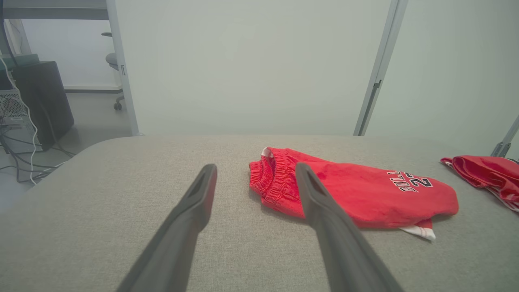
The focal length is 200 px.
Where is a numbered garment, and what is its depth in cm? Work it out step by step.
Location: (390, 199)
Endpoints: (250, 174), (453, 214)
Apparent size = sqrt((453 - 250)^2 + (214 - 174)^2) = 207 px
Actual size ≈ 31.5 cm
Distance from the camera = focal length * actual size / apparent size = 200 * 31.5 / 207 = 30.4 cm
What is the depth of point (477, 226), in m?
0.296
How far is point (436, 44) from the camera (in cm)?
80.4
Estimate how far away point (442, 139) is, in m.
1.044
